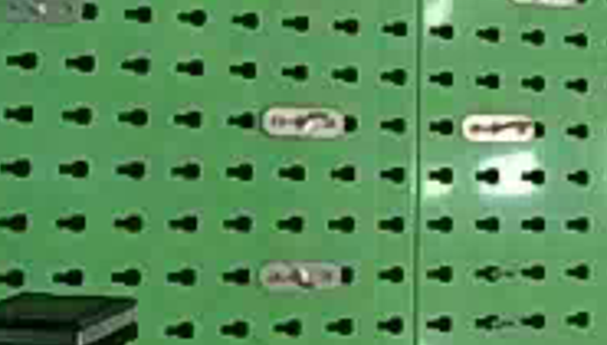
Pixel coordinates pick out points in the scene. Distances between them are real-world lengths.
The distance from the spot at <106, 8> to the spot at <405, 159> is 354 millimetres.
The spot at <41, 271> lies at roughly 778 millimetres from the camera.
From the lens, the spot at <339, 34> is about 787 millimetres away.
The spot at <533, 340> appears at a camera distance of 784 millimetres.
